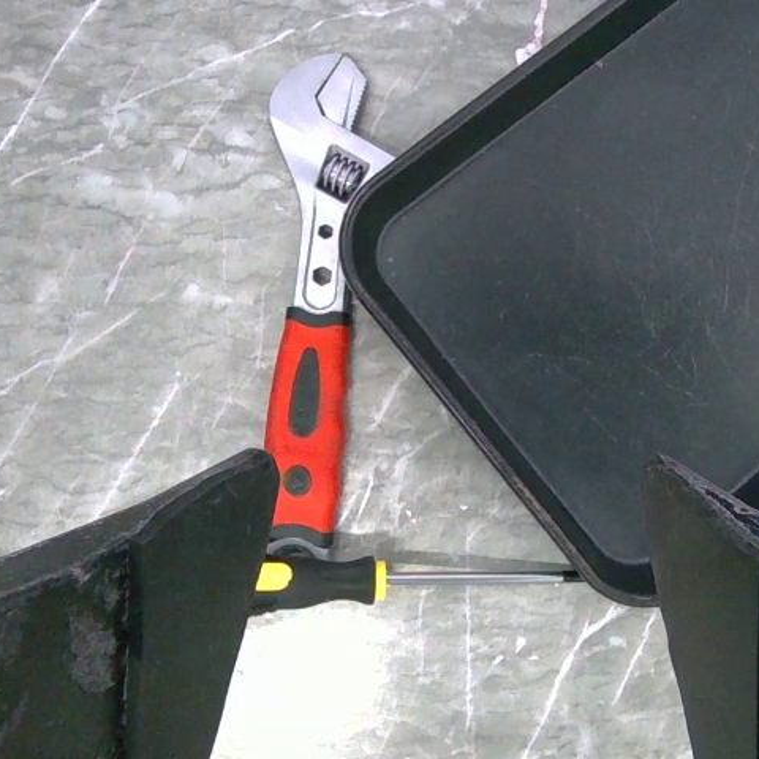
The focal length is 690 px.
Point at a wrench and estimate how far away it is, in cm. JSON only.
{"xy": [334, 158], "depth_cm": 31.8}
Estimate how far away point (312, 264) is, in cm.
32.0
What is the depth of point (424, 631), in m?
0.329
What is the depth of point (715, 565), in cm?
10.3
